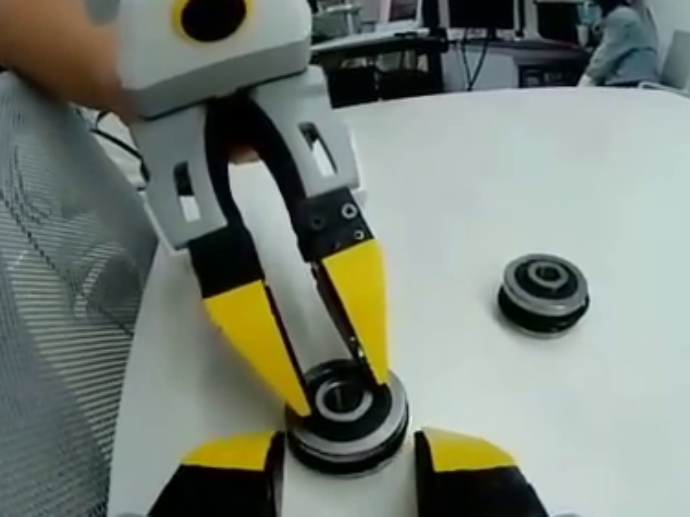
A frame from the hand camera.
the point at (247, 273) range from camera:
12.3 centimeters
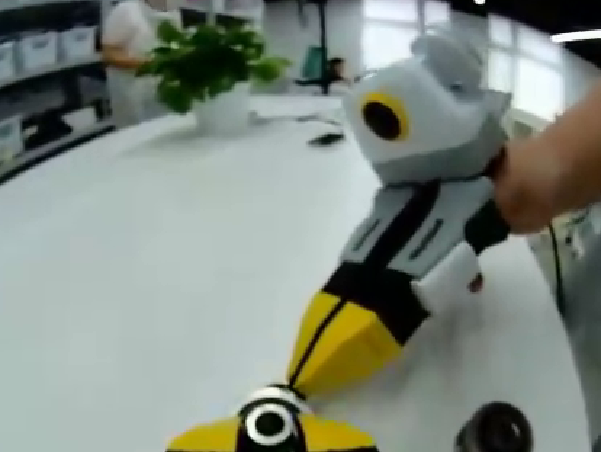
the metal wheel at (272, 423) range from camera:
10.6 centimeters
